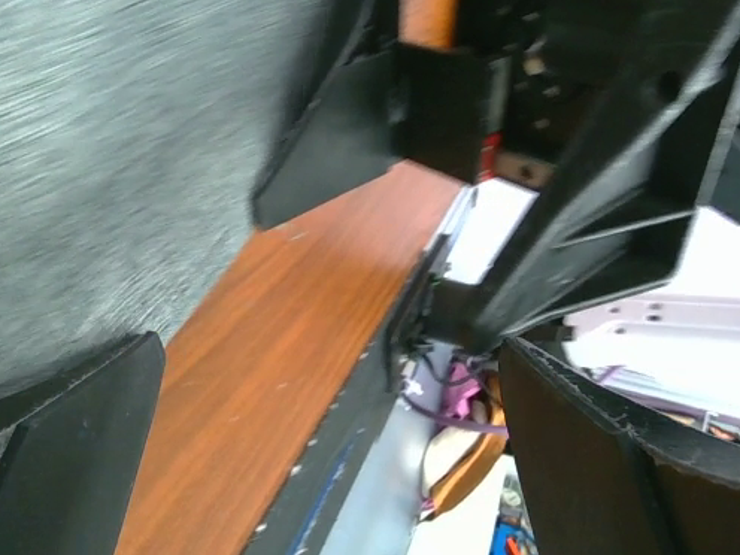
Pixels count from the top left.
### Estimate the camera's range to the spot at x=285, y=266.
27.3 centimeters.

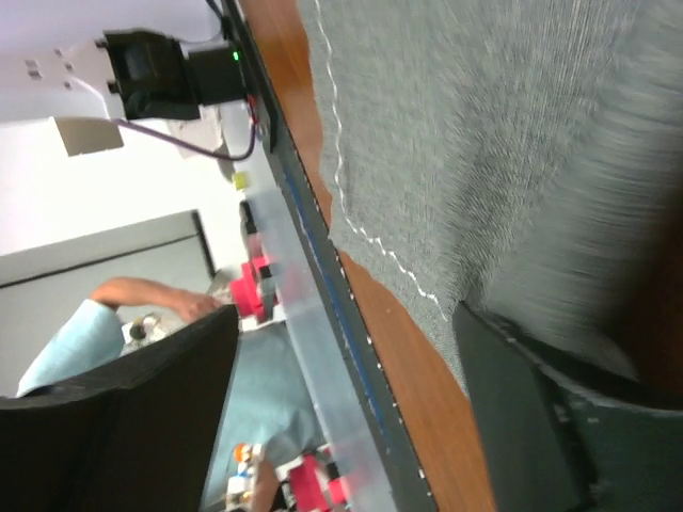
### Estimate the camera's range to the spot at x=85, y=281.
261.3 centimeters.

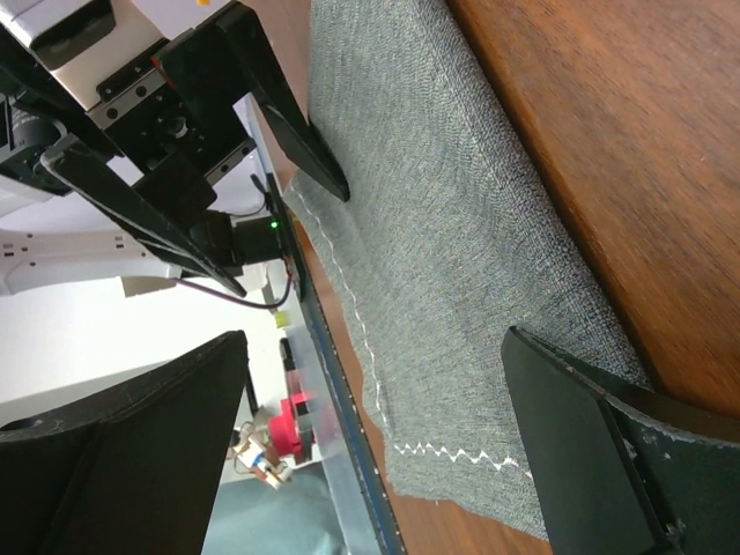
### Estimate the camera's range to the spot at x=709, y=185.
8.0 centimeters.

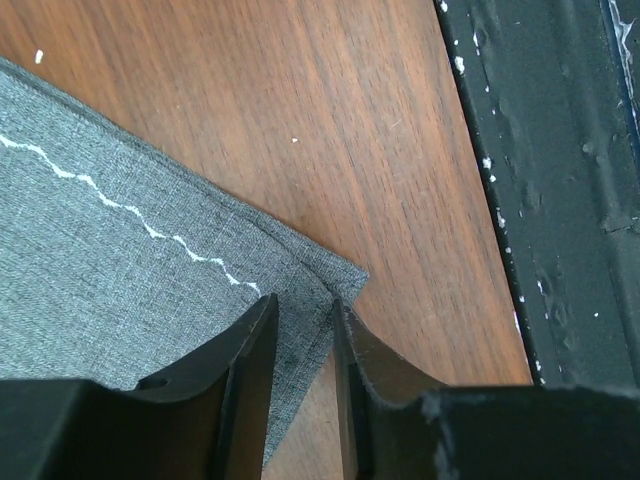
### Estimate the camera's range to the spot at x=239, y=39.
15.9 centimeters.

